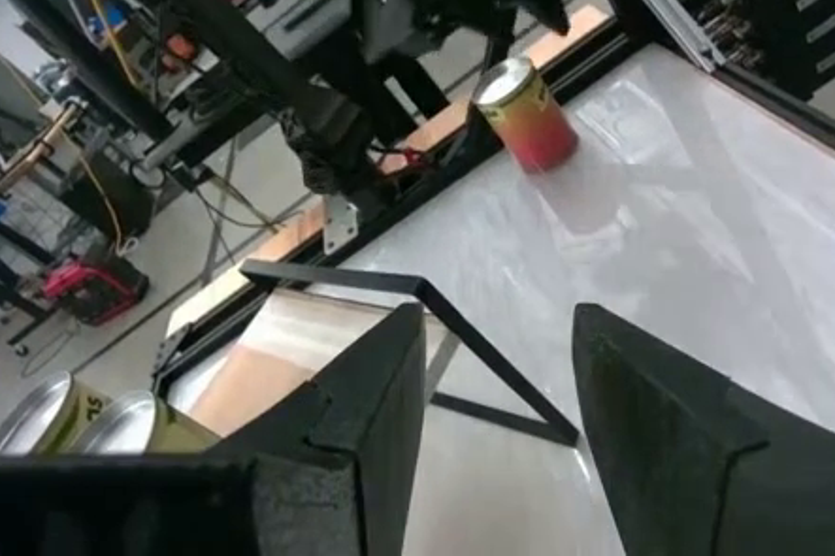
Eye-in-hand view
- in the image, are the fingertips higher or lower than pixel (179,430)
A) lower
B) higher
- B
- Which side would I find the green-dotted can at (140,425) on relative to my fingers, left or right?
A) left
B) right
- A
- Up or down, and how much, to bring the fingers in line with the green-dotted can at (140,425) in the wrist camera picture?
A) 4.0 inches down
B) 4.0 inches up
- A
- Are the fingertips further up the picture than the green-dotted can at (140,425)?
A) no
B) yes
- B
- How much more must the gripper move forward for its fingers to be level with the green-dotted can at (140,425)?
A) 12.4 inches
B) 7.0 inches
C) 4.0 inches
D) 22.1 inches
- C
